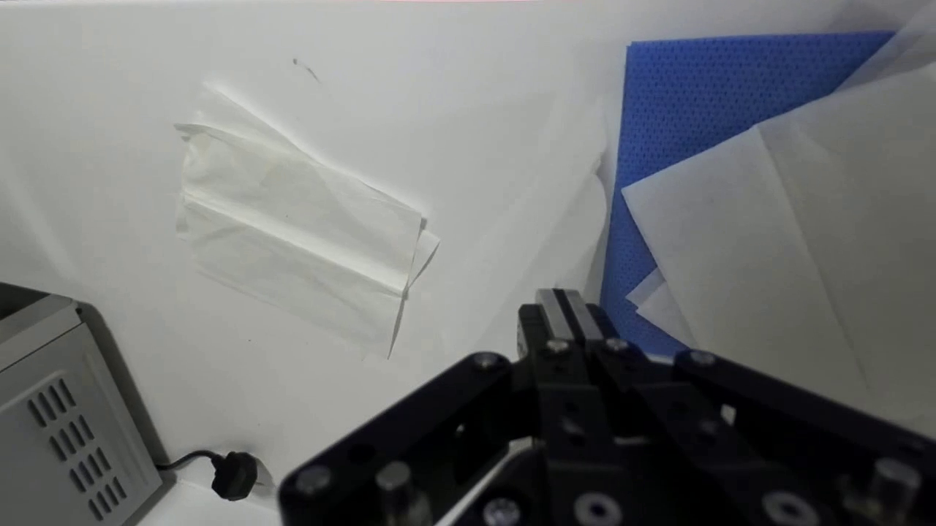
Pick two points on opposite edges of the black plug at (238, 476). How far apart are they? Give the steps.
Actual size: about 4.9 cm
Edges: (214, 476), (257, 476)
Apparent size = 257 - 214 = 43 px
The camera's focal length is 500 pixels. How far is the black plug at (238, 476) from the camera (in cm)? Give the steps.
Distance from the camera = focal length * actual size / apparent size = 500 * 4.9 / 43 = 57.0 cm
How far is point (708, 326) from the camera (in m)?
0.303
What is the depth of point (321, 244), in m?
0.385
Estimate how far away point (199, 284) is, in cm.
46.0
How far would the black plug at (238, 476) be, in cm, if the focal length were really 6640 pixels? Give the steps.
Distance from the camera = focal length * actual size / apparent size = 6640 * 4.9 / 43 = 756.7 cm
